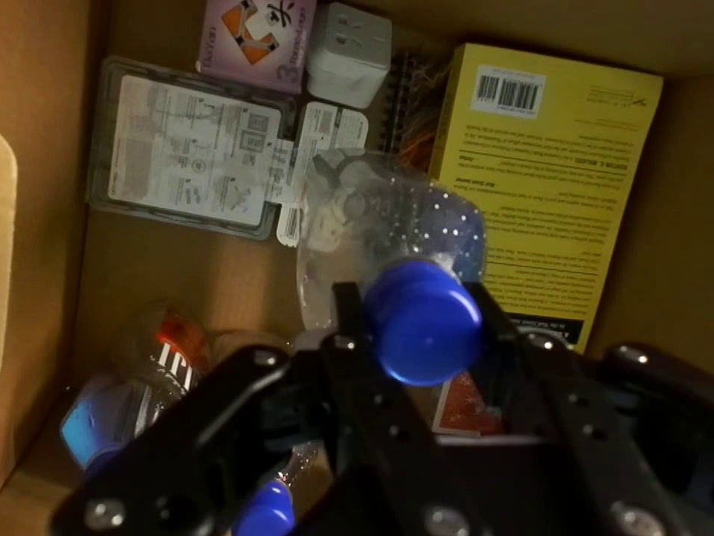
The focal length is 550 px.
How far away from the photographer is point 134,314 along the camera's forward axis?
15.34 inches

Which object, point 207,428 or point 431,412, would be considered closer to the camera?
point 207,428

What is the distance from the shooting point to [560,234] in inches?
15.63

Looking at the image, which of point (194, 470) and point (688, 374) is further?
point (688, 374)

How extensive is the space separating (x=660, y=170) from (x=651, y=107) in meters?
0.043

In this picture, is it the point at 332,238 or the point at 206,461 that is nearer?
the point at 206,461

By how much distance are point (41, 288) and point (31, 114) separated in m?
0.104

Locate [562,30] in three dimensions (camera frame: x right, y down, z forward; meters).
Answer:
(0.115, -0.134, 0.317)

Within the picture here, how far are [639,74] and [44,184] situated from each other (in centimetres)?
37.1

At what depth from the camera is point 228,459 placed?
9.8 cm

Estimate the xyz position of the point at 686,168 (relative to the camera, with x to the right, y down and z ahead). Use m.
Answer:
(0.210, -0.063, 0.367)

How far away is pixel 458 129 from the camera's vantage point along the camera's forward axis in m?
0.363

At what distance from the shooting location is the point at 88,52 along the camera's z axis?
0.316 m

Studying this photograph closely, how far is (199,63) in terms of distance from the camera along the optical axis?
301 millimetres

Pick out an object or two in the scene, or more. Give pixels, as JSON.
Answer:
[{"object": "bottle", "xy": [397, 250]}]

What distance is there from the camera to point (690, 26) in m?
0.274

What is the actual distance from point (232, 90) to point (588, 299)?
0.961 feet

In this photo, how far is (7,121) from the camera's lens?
22.2 cm
